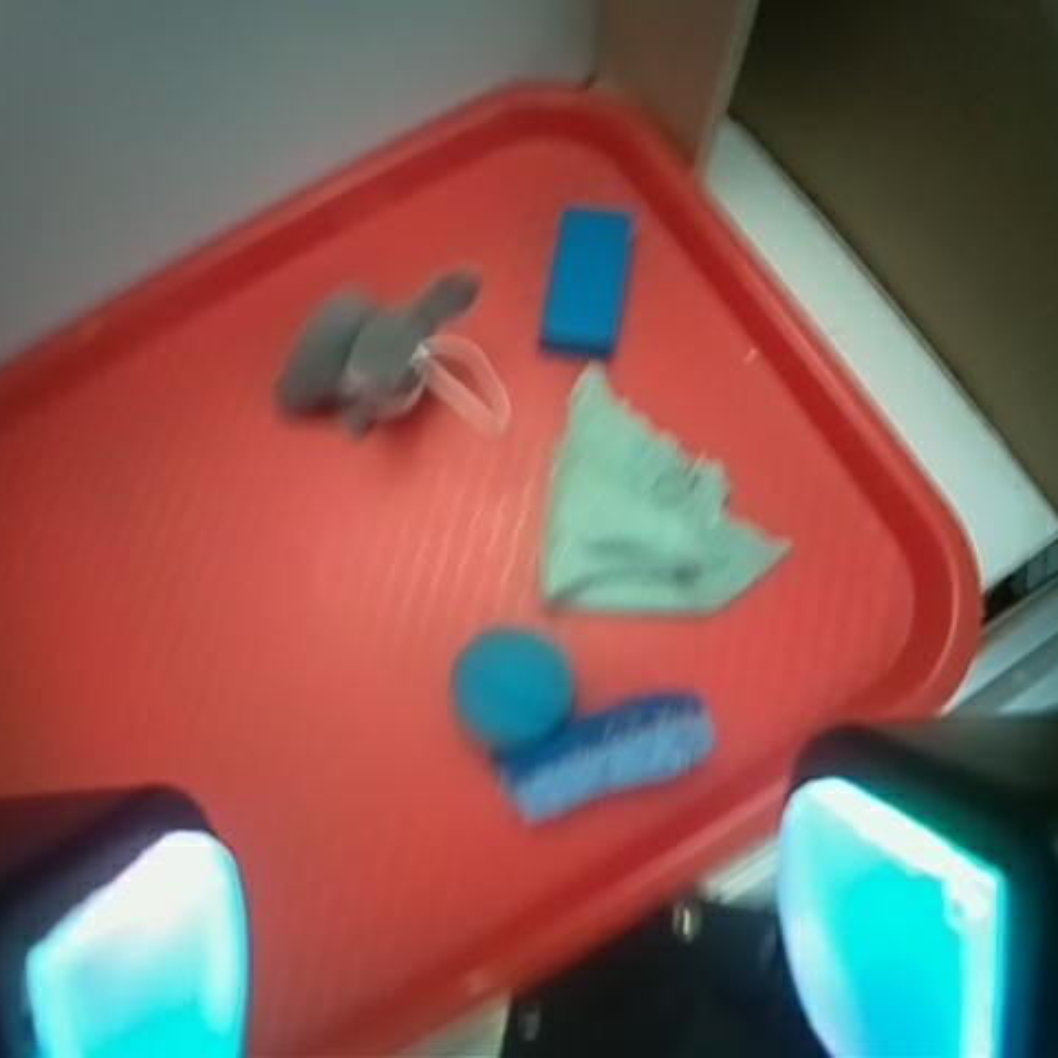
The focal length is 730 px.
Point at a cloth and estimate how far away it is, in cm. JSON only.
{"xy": [642, 508], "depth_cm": 26.0}
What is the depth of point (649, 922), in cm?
23.4
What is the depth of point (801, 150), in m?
0.300
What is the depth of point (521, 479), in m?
0.285
